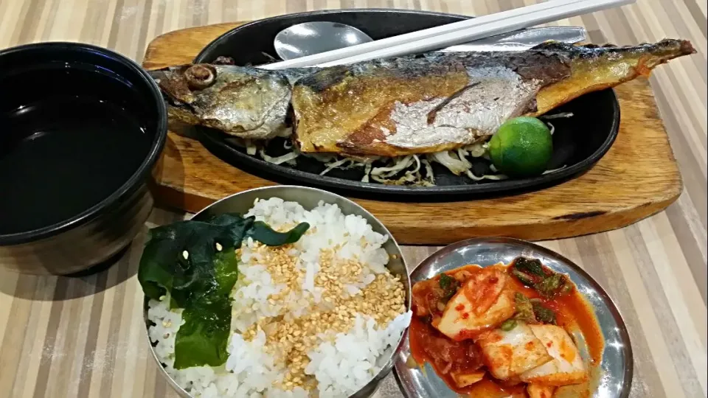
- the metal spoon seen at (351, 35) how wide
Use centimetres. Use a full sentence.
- The real width of the metal spoon seen at (351, 35) is roughly 4.7 centimeters.
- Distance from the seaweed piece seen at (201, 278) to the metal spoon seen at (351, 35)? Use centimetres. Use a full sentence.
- A straight line from the metal spoon seen at (351, 35) to the seaweed piece seen at (201, 278) would be 19.6 centimeters long.
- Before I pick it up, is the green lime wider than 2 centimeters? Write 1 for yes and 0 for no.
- 1
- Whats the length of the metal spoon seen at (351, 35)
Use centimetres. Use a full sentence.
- At its longest, the metal spoon seen at (351, 35) measures roughly 18.9 centimeters.
